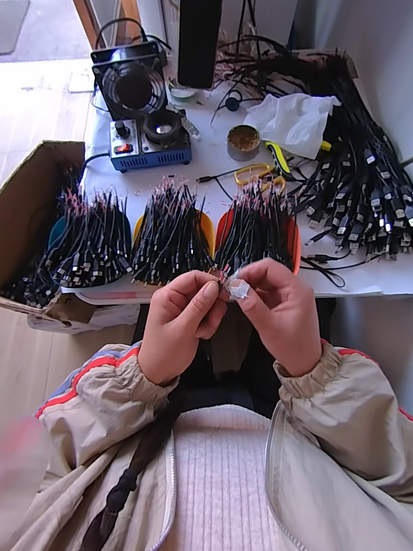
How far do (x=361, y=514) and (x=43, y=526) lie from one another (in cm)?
23.0

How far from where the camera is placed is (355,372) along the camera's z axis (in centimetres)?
24.9

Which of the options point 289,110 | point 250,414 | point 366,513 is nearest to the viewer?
point 366,513

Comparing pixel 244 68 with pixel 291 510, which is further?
pixel 244 68

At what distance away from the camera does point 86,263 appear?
40.5 cm

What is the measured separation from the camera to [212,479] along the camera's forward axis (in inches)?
9.03

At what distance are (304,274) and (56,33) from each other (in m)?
1.844

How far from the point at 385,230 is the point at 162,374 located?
0.407 metres

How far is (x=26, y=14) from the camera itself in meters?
1.437

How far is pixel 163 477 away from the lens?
22.4cm

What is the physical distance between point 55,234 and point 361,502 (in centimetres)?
50.0

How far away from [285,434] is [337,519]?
0.087 m

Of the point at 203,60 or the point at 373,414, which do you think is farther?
the point at 203,60

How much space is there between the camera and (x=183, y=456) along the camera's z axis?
0.249 metres

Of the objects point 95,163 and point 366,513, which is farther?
point 95,163

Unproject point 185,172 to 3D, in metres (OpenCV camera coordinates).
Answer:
(-0.041, -0.203, 0.519)

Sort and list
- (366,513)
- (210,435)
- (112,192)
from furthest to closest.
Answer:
(112,192) > (210,435) > (366,513)

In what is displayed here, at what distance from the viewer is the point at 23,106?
1.239 metres

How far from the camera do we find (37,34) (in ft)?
4.470

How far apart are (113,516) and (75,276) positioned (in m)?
0.309

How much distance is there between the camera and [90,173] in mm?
518

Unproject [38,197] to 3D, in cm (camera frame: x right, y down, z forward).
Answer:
(-47.4, -22.0, 73.9)

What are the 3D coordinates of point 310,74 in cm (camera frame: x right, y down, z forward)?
(22.5, -43.6, 57.0)
